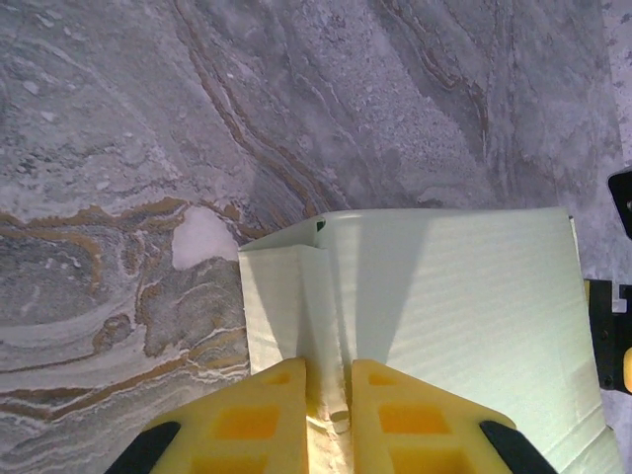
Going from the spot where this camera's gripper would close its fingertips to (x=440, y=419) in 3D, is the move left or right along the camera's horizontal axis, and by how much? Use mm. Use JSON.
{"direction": "right", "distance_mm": 19}

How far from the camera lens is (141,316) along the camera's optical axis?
100 mm

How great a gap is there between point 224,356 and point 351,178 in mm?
83

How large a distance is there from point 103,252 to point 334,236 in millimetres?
57

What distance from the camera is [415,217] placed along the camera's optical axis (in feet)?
0.380

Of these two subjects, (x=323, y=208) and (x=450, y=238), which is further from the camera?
(x=323, y=208)

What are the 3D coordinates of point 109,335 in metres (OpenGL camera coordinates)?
(-0.052, -0.024, -0.094)

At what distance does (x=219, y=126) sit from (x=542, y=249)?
0.137 m

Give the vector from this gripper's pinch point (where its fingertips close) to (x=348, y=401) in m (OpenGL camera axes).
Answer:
(0.005, -0.001, 0.007)

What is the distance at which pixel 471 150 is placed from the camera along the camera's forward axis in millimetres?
226

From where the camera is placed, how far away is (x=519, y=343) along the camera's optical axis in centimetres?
14.4

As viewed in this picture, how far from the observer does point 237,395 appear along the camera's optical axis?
0.073 metres

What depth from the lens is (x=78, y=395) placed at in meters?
0.089

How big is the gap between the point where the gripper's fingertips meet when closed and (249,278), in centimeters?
3.9

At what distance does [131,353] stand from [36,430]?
24 millimetres

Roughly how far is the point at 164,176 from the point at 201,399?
2.47 inches

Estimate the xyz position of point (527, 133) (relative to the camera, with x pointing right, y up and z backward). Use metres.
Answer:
(0.155, 0.078, -0.288)

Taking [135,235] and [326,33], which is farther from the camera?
[326,33]

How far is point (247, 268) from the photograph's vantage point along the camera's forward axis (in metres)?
0.116

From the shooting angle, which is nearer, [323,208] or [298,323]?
[298,323]

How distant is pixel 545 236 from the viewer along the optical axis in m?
0.164

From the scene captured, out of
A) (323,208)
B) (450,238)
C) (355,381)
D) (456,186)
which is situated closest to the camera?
(355,381)

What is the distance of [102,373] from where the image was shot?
9.3cm

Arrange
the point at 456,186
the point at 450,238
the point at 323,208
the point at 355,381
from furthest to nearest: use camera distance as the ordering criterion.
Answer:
the point at 456,186 > the point at 323,208 > the point at 450,238 > the point at 355,381

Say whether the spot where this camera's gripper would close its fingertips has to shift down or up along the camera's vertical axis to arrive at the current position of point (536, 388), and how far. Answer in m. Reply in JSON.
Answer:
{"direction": "down", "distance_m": 0.023}

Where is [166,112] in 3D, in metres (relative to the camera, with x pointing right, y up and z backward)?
(-0.044, 0.036, -0.109)

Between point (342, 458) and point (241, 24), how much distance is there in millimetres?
132
